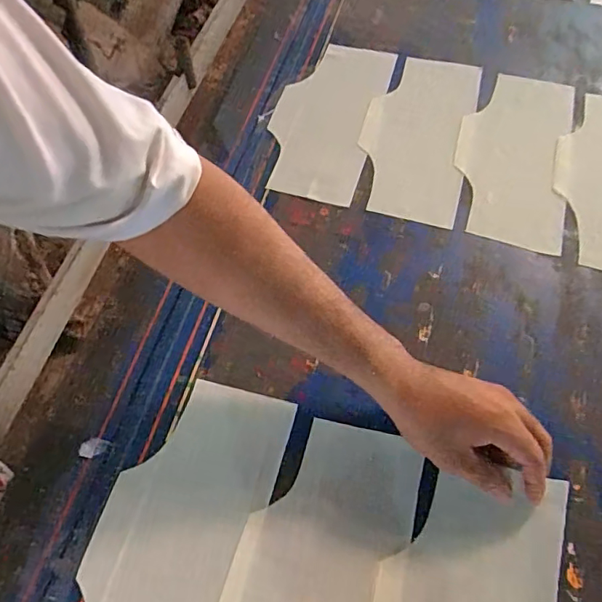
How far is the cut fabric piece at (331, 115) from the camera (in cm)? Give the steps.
Endpoints: (345, 46), (298, 196)
Actual size ≈ 20.7 cm
Size in pixels = √((345 − 298)² + (196 − 46)²) = 157 px
Focal length ≈ 510 px
Depth = focal length × actual size / size in pixels = 510 × 20.7 / 157 = 67.2 cm
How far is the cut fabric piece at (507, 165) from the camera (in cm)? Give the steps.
Endpoints: (520, 76), (506, 243)
Actual size ≈ 20.6 cm
Size in pixels = √((520 − 506)² + (243 − 76)²) = 168 px
Depth = focal length × actual size / size in pixels = 510 × 20.6 / 168 = 62.5 cm
